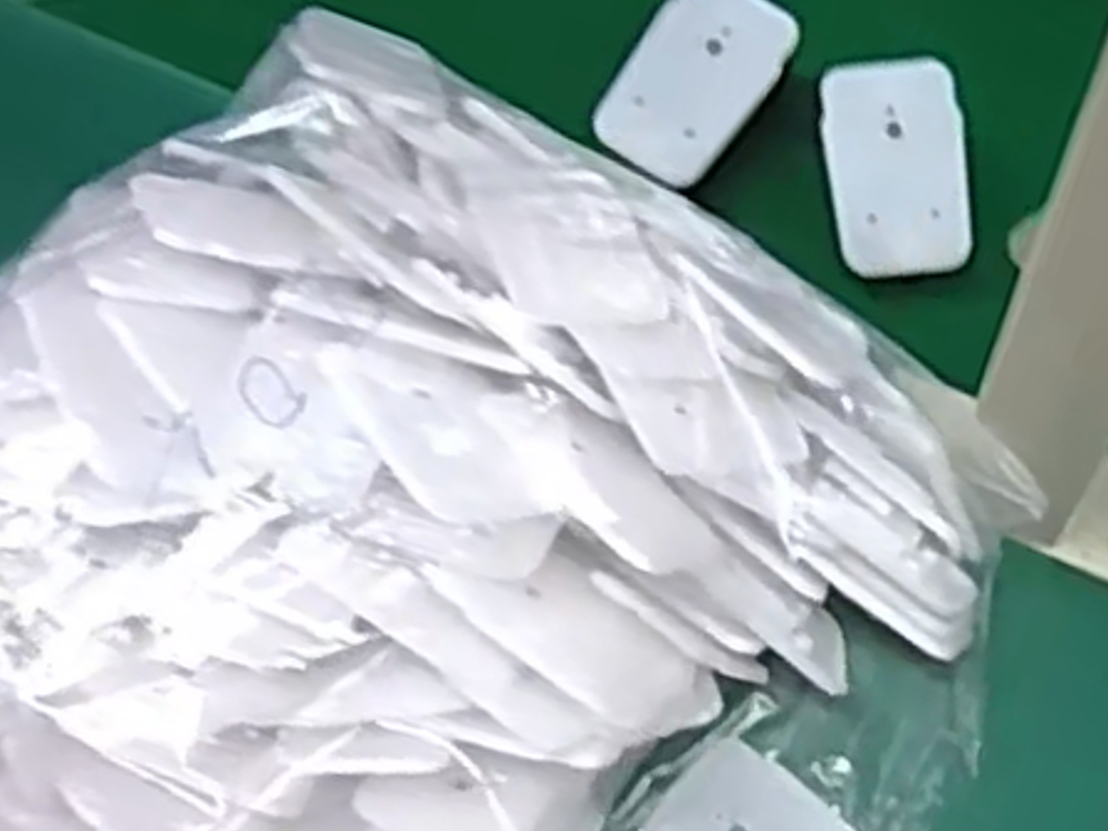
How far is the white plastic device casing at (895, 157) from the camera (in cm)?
50.4
